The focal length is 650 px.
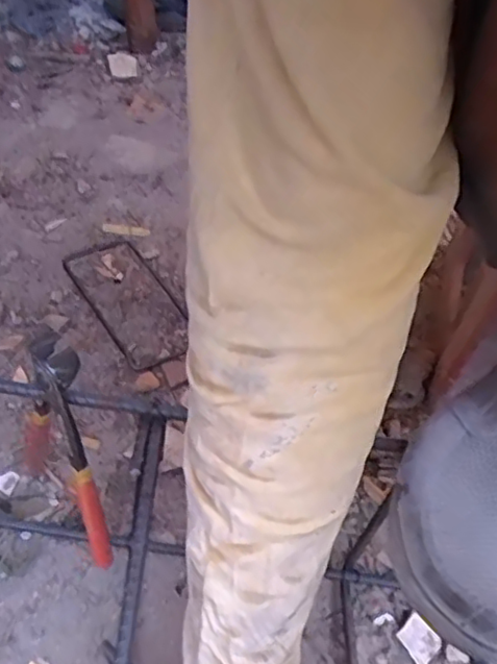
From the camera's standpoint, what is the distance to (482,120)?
0.237 meters

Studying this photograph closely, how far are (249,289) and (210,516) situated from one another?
11.8 centimetres

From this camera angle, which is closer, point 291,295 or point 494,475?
point 291,295

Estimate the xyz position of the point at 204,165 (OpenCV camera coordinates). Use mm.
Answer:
(-17, -62, 243)

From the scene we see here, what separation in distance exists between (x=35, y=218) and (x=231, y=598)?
1.992 ft

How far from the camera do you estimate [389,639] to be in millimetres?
547

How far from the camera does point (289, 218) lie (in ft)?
0.796

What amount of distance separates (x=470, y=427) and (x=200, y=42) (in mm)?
288

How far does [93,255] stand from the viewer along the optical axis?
2.551 ft

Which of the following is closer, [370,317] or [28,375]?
[370,317]

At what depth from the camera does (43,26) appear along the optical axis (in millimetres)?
1152

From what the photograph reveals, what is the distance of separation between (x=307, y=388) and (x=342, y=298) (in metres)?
0.041

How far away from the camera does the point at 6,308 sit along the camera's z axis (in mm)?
697

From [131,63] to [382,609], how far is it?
934 mm

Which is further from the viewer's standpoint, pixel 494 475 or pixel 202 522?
pixel 494 475

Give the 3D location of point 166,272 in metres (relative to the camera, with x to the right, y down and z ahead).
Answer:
(-0.100, -0.071, 0.778)

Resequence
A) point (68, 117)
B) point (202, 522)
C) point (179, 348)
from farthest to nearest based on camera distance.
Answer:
point (68, 117) → point (179, 348) → point (202, 522)

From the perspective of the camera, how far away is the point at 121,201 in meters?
0.857

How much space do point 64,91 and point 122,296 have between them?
470mm

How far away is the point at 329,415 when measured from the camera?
28.3cm

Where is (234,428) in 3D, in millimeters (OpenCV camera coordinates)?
(-6, 41, 278)

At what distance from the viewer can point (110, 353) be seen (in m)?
0.689

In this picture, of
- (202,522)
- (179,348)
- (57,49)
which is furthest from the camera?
(57,49)
